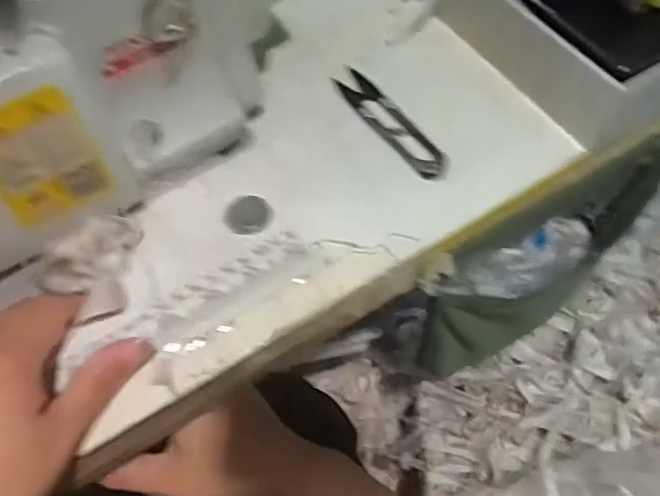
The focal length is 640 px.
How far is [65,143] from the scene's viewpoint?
1.006 feet

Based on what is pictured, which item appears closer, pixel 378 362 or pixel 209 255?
pixel 209 255

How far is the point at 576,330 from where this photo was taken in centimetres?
66.8

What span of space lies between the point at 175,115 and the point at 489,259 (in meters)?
0.233

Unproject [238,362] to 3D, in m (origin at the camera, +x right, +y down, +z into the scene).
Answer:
(-0.046, 0.058, 0.321)

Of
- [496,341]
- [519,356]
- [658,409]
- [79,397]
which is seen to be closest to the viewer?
[79,397]

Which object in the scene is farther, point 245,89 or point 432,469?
point 432,469

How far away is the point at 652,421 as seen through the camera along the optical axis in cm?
60.7

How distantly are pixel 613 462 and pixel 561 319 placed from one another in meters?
0.150

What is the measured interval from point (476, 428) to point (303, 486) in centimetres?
37.6

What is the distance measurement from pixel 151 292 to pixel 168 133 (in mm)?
91

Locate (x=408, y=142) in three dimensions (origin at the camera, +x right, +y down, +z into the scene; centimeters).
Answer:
(4.7, -6.4, 38.5)

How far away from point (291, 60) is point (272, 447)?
245mm

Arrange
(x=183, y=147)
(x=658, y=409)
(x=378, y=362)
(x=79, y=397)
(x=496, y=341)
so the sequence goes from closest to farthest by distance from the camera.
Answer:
1. (x=79, y=397)
2. (x=183, y=147)
3. (x=496, y=341)
4. (x=658, y=409)
5. (x=378, y=362)

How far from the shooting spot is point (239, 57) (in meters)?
0.368

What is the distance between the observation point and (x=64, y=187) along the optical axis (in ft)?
1.042

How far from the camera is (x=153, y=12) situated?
310mm

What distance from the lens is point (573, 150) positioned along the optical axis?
379mm

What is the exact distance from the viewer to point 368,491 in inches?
13.86

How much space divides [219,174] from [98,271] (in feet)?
0.304

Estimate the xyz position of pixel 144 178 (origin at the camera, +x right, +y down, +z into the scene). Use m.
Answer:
(-0.106, -0.040, 0.363)

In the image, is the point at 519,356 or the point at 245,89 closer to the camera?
the point at 245,89

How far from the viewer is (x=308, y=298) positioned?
0.336 metres
